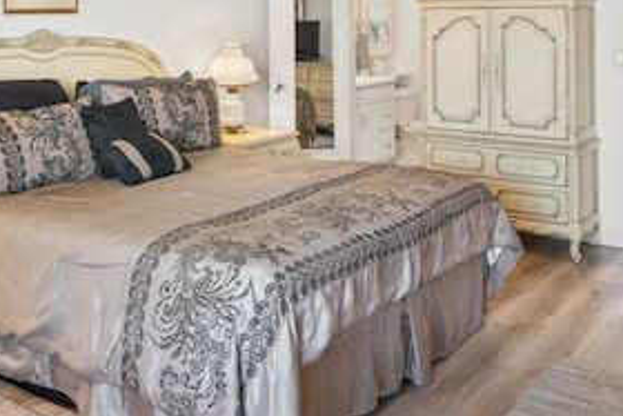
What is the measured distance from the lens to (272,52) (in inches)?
234

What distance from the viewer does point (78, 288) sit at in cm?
286

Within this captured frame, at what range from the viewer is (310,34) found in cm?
591

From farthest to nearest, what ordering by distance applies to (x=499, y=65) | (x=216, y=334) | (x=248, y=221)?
(x=499, y=65) → (x=248, y=221) → (x=216, y=334)

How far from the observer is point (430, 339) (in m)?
3.57

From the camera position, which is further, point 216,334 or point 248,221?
point 248,221

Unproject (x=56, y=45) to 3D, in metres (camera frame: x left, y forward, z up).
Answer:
(1.42, 4.43, 0.91)

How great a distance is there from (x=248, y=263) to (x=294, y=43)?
11.9 feet

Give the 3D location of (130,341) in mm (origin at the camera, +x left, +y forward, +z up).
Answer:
(600, 2698, -439)

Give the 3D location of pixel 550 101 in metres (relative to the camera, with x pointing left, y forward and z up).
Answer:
(-1.44, 5.29, 0.67)

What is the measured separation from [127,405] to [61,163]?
4.19 feet

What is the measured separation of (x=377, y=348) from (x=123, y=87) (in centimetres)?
203

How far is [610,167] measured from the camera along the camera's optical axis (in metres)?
5.60

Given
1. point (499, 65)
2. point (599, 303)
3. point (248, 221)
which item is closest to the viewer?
point (248, 221)

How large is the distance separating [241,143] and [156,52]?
2.71 feet

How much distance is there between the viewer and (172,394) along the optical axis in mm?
2598

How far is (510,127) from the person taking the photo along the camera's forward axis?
17.9 ft

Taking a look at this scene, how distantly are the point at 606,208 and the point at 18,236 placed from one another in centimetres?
397

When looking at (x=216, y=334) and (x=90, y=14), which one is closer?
(x=216, y=334)

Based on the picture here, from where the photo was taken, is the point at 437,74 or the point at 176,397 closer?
the point at 176,397

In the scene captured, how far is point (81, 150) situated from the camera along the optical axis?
3743 millimetres

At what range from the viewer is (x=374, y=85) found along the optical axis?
697cm

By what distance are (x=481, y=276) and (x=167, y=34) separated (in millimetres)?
2536
